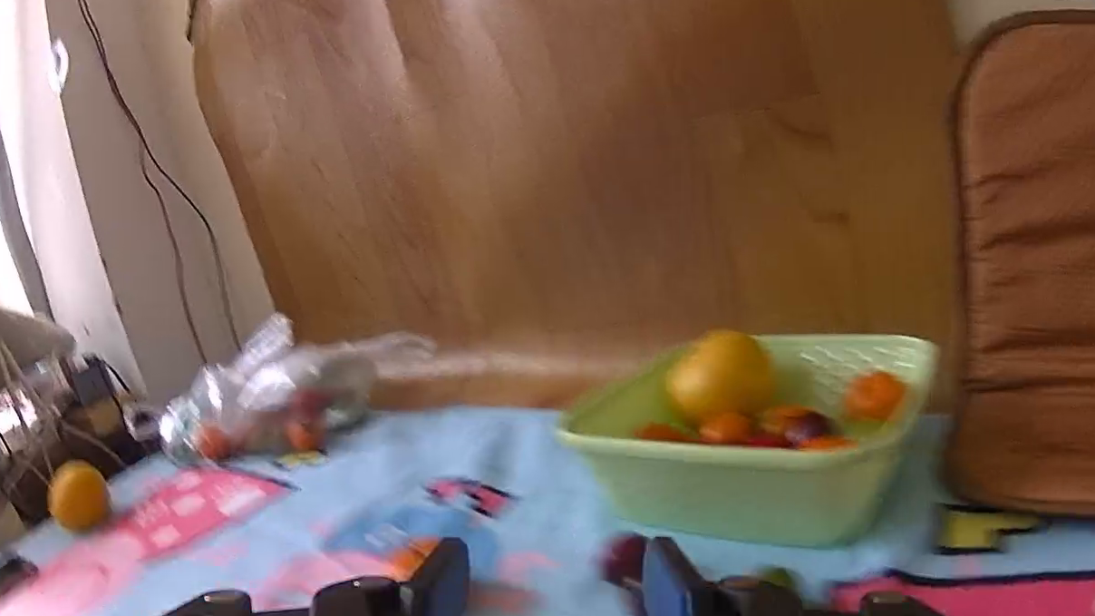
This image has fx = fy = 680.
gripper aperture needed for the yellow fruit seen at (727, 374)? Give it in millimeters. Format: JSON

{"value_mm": 64}

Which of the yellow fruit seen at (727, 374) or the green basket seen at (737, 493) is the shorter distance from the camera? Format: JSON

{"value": "green basket"}

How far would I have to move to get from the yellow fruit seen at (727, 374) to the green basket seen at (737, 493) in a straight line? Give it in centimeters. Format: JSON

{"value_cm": 11}

